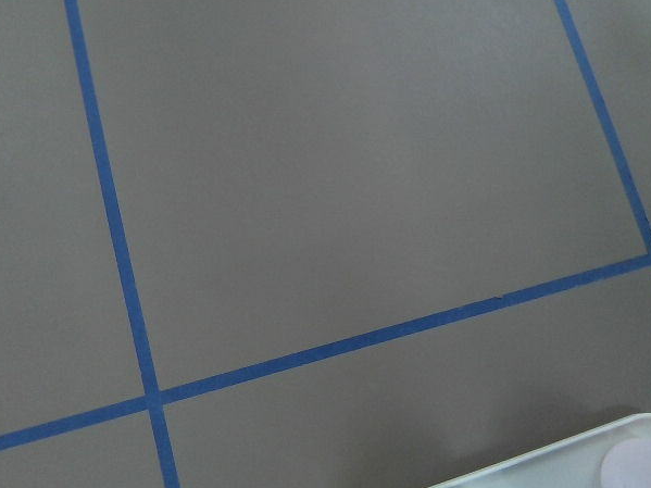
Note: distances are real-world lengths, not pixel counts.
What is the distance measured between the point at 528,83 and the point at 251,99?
229mm

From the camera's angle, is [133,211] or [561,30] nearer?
[133,211]

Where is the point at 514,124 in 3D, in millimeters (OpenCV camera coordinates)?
(154, -97, 415)

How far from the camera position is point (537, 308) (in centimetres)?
39.0

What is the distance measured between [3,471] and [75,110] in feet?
0.87

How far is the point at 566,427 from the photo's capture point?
375mm

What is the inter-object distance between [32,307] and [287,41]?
0.28 metres

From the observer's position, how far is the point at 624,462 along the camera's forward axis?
0.37m

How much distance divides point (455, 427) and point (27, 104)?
40.6 centimetres

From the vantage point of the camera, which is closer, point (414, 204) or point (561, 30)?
point (414, 204)

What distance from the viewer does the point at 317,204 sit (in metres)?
0.39

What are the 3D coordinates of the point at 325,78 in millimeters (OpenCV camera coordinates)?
(0, -134, 410)

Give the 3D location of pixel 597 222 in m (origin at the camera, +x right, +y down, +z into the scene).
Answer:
(0.217, -0.017, 0.406)

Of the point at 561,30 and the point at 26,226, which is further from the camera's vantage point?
the point at 561,30

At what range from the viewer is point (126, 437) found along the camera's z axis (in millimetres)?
351

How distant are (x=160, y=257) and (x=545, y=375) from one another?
30.2cm

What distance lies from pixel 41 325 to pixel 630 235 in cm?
45.5

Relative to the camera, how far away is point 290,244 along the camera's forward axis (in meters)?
0.38

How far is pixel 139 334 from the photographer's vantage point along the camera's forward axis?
0.36 metres

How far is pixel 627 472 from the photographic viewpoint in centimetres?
37.1

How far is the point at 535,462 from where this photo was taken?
14.45 inches
